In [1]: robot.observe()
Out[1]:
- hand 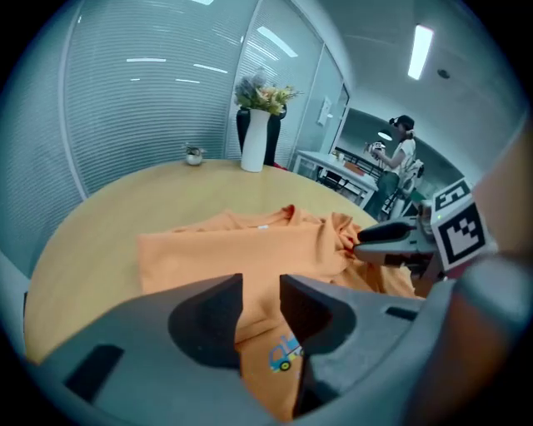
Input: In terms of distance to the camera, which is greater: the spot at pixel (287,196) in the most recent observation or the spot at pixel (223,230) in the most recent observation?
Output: the spot at pixel (287,196) in the most recent observation
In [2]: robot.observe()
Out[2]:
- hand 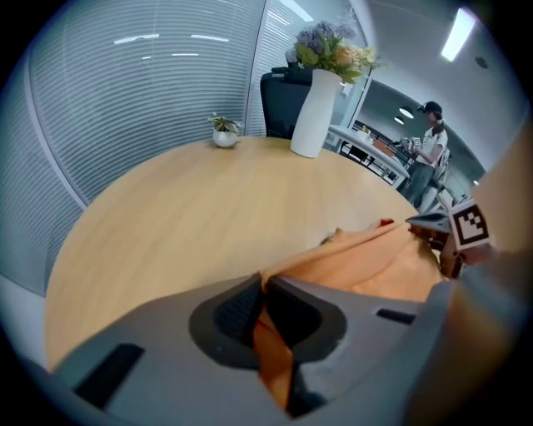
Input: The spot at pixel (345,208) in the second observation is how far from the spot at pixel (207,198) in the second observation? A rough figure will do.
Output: 24 centimeters
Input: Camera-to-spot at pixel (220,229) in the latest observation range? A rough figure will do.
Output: 15 centimeters
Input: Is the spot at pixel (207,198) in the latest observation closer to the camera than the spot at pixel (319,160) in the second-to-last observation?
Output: yes
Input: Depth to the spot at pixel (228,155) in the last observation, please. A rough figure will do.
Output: 28 centimeters
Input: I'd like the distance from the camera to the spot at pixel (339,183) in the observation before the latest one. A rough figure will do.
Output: 194 centimeters
